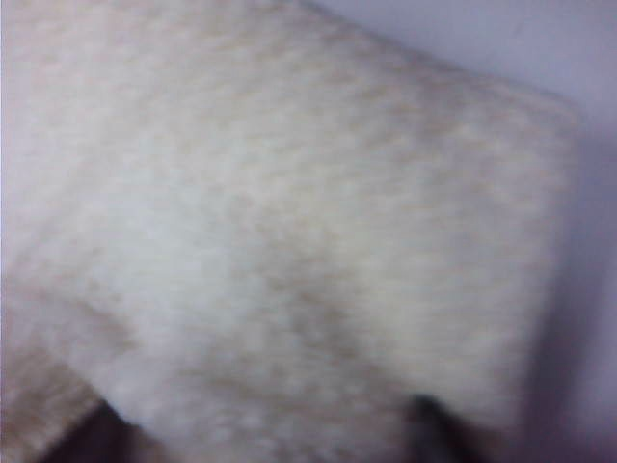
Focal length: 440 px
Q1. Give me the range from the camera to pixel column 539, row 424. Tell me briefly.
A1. Pixel column 539, row 424 sits 5.2 in from the camera.

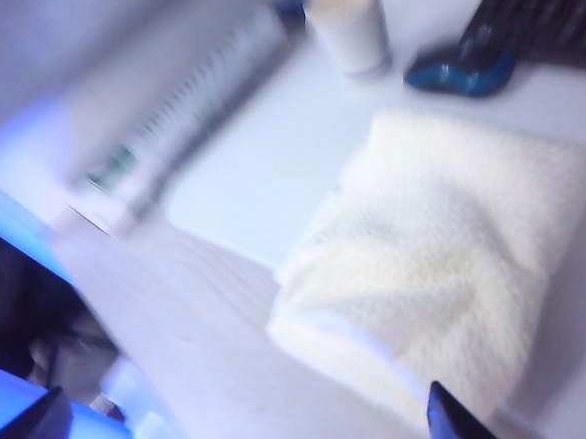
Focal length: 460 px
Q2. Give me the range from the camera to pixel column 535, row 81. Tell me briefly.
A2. Pixel column 535, row 81 sits 15.0 in from the camera.

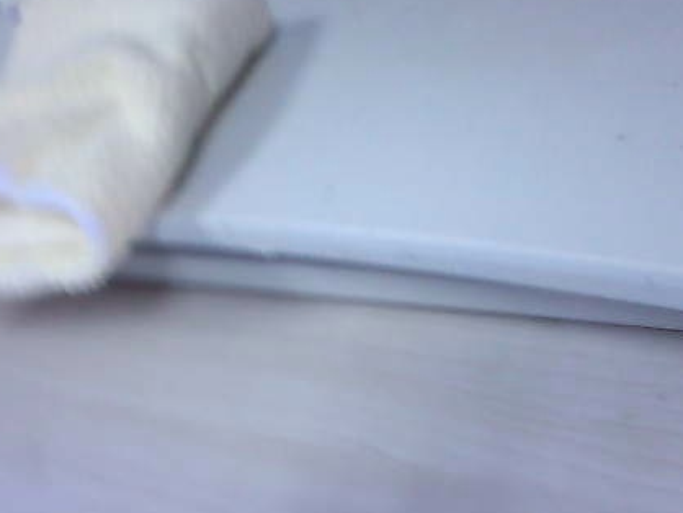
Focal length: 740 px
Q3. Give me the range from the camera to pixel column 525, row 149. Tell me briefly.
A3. Pixel column 525, row 149 sits 11.1 in from the camera.

